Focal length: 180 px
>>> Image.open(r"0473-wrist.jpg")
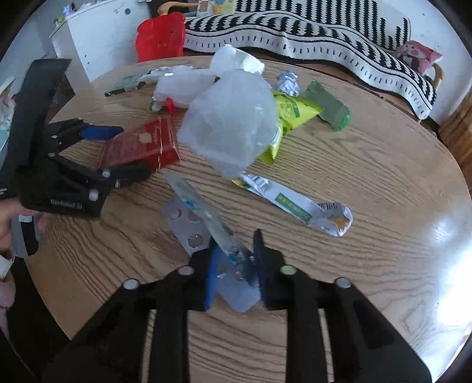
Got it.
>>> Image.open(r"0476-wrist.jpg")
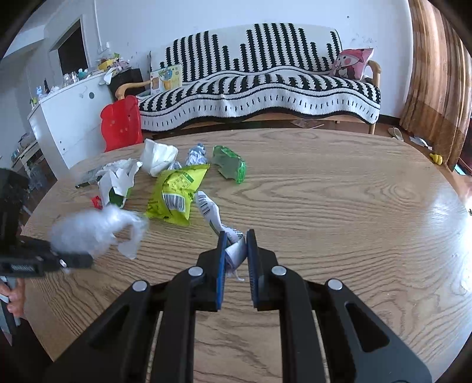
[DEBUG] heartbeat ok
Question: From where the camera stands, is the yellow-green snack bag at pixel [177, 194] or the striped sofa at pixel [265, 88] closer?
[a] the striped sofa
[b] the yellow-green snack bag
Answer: b

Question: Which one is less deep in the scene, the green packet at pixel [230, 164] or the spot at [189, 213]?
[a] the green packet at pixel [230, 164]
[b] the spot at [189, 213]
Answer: b

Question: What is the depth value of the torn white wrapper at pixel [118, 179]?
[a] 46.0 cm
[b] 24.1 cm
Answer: b

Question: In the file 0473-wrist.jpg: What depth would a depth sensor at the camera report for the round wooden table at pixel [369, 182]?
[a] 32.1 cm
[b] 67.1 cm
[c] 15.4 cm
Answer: c

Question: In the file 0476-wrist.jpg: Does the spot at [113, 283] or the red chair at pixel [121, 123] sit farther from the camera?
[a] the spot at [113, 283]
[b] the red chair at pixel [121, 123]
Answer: b

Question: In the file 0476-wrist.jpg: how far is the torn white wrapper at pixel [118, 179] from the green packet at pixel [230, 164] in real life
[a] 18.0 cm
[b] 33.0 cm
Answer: a

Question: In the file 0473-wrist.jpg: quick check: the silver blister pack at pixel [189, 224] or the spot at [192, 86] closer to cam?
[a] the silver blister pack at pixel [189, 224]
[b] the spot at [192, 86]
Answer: a

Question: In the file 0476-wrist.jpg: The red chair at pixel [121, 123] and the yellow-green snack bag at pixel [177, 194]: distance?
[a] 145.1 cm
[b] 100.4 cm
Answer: b

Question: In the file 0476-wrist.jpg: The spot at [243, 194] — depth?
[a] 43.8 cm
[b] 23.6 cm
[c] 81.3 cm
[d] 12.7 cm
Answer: b

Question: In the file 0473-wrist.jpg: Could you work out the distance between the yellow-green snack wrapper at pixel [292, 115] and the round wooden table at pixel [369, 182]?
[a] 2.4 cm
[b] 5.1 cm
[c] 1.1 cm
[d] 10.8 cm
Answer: d

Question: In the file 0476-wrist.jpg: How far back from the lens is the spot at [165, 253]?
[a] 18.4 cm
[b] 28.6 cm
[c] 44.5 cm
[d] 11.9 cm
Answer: a

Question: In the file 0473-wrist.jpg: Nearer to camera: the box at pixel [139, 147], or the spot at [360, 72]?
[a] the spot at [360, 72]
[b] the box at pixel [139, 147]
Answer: b

